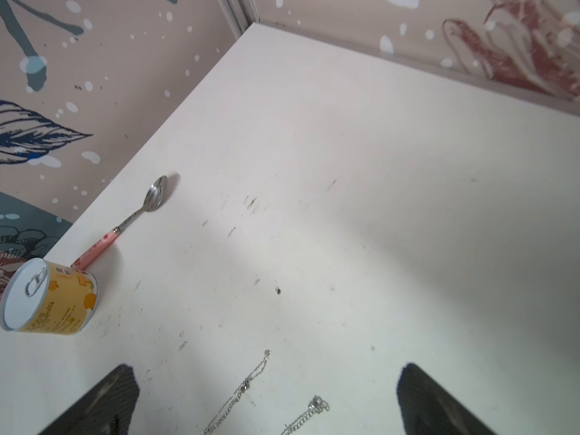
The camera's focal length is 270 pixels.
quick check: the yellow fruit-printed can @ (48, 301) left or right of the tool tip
It's left for the yellow fruit-printed can @ (48, 301).
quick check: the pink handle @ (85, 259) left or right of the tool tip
It's left for the pink handle @ (85, 259).
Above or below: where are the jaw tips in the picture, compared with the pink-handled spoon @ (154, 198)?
The jaw tips appear below the pink-handled spoon @ (154, 198) in the picture.
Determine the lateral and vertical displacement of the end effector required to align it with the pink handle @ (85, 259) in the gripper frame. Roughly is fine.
The alignment correction needed for the pink handle @ (85, 259) in gripper coordinates is 25 cm left and 11 cm down.
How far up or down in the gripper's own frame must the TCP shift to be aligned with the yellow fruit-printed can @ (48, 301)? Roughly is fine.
It's 11 cm down.
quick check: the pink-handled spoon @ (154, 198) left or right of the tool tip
It's left for the pink-handled spoon @ (154, 198).
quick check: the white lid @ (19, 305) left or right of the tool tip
It's left for the white lid @ (19, 305).
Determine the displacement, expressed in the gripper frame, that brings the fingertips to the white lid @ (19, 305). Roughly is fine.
The TCP reaches the white lid @ (19, 305) after a tool-frame translation of 27 cm left, 11 cm down and 16 cm forward.
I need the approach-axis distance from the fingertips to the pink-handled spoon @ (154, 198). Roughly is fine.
27 cm.
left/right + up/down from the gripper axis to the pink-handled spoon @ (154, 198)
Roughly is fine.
Move the gripper 15 cm left and 4 cm down.
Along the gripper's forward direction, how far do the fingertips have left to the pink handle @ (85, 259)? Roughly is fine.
24 cm more.
